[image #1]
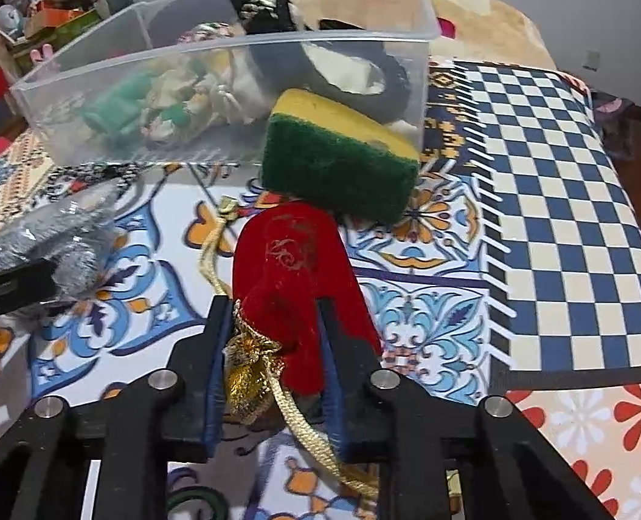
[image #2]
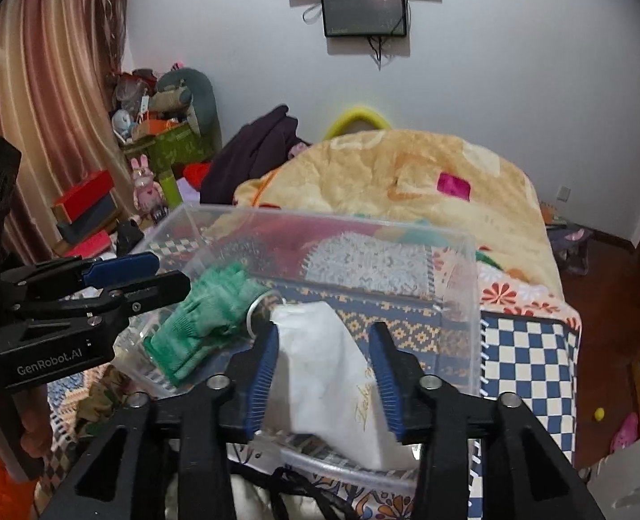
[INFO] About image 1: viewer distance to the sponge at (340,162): 14.3 cm
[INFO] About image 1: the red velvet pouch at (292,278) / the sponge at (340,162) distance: 5.6 cm
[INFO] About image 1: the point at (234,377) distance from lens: 10.5 cm
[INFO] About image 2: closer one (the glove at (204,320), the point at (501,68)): The glove at (204,320)
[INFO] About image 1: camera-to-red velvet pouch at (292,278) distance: 11.2 cm
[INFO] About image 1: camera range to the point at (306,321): 10.7 cm
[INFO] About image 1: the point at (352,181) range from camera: 14.9 cm
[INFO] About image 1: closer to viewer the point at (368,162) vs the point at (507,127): The point at (368,162)
